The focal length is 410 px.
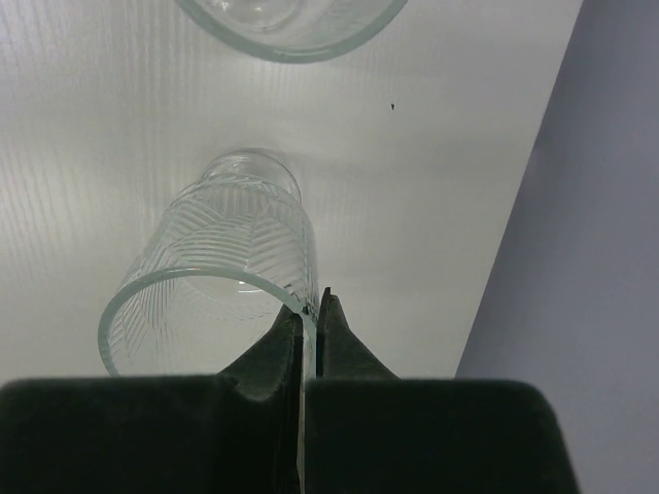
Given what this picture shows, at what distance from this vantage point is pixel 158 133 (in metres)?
0.20

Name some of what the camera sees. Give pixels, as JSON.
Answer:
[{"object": "clear ribbed glass", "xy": [221, 273]}]

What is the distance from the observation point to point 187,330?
0.565 feet

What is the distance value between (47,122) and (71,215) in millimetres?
46

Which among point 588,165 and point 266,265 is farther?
point 588,165

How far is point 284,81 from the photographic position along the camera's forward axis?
0.662ft

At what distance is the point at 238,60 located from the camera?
0.19 meters

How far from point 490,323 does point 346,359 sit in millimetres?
278

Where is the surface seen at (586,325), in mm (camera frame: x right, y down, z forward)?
(159, 48, 250)

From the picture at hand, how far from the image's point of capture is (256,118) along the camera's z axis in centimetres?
20.6

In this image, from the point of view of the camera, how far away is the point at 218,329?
18.3cm

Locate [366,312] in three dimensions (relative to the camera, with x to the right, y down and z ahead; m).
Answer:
(0.024, 0.044, 0.284)

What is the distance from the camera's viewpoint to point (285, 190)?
0.720ft

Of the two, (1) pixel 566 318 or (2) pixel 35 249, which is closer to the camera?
(2) pixel 35 249

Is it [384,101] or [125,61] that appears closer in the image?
[125,61]

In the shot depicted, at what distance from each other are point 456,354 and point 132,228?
259 millimetres

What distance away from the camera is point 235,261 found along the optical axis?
0.412 feet

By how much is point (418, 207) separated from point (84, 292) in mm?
202
